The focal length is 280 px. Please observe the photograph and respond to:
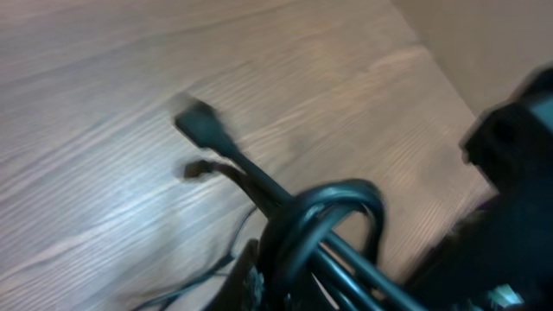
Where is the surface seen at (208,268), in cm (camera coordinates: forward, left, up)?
(38.3, 9.4, -15.4)

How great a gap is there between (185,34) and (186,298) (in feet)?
1.355

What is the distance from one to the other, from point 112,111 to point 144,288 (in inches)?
9.59

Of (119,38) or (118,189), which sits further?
(119,38)

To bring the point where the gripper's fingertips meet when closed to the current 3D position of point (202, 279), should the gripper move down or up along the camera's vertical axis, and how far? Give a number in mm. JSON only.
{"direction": "down", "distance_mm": 132}

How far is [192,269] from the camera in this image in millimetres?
374

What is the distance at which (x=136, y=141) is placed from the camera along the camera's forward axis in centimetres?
39.7

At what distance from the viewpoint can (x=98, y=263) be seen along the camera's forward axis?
0.337 meters

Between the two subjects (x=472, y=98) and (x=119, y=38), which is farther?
(x=472, y=98)

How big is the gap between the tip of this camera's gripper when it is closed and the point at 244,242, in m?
0.332

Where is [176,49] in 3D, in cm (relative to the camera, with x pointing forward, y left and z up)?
(46.5, 16.8, 17.7)

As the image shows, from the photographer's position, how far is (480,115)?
73.6 centimetres

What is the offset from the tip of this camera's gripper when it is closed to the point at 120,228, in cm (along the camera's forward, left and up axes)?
(26.1, 20.0, -5.9)

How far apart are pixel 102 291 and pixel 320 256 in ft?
1.181

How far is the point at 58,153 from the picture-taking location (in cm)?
35.5

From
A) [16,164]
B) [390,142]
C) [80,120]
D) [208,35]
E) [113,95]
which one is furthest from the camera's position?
[390,142]

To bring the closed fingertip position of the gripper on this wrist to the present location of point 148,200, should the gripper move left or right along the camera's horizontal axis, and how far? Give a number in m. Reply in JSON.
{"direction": "left", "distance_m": 0.174}

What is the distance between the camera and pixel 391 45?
2.287 ft

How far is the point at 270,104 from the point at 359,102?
0.685 ft

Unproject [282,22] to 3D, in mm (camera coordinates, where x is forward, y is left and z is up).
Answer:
(577, -10, 276)

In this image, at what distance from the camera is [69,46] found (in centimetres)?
40.0

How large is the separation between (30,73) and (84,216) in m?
0.206

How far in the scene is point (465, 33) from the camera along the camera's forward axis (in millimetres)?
678

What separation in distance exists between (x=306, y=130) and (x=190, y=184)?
0.743 ft

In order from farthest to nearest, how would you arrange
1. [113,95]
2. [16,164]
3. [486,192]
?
1. [486,192]
2. [113,95]
3. [16,164]

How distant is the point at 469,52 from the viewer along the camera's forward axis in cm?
69.0

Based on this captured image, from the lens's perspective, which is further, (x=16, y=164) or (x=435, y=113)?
(x=435, y=113)
